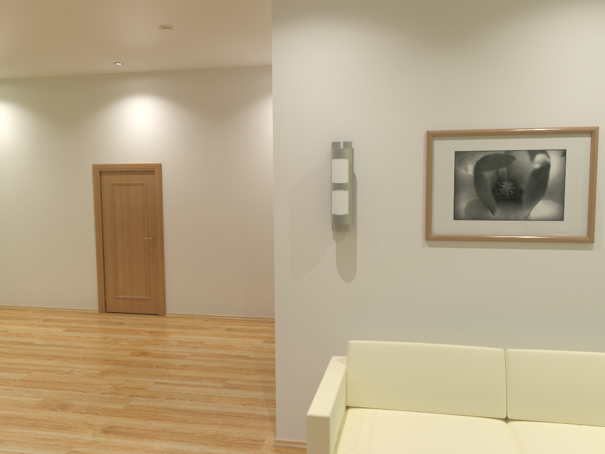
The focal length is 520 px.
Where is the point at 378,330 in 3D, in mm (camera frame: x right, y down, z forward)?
(507, 689, 3501)

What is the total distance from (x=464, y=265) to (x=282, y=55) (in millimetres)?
1810

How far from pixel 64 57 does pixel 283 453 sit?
5.20 metres

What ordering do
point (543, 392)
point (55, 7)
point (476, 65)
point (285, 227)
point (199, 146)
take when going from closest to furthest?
point (543, 392) < point (476, 65) < point (285, 227) < point (55, 7) < point (199, 146)

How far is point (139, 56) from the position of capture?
6.21 m

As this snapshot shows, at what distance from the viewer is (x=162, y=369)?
525 centimetres

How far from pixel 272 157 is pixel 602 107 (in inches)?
169

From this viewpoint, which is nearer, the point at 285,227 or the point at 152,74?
the point at 285,227

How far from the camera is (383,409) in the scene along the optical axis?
3114mm

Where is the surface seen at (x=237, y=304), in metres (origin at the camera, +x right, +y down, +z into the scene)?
(-0.88, 1.04, 7.09)

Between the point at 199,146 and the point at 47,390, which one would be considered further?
the point at 199,146

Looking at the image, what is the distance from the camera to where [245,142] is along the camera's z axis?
271 inches

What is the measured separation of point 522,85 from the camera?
3.19m

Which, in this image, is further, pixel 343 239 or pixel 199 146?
pixel 199 146

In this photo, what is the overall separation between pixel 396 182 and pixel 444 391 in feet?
4.29

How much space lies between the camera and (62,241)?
297 inches

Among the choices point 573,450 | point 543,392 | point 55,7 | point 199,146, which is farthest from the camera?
point 199,146

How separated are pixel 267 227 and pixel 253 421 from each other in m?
3.20

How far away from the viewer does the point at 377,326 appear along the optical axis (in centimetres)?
350

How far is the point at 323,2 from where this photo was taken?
3.39 metres

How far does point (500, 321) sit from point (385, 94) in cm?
162

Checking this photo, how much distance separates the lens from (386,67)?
3.34 meters

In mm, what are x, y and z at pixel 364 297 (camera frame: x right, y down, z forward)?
(413, 472, 3501)
